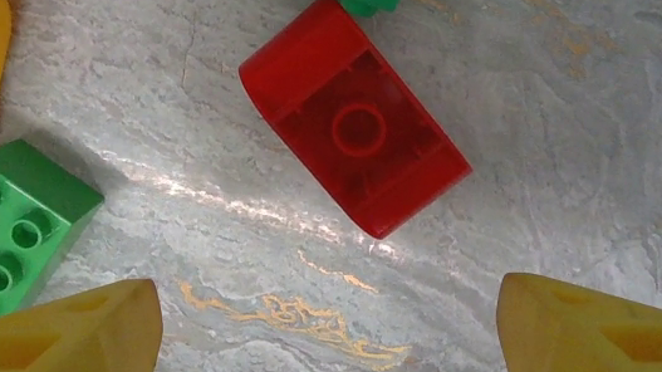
1. Going straight, would the gripper go more than 4 centimetres wide of the red brick located at (354, 133)?
No.
2. Is the gripper's fingertip position past the red brick located at (354, 133) after moving 2 centimetres forward?
No.
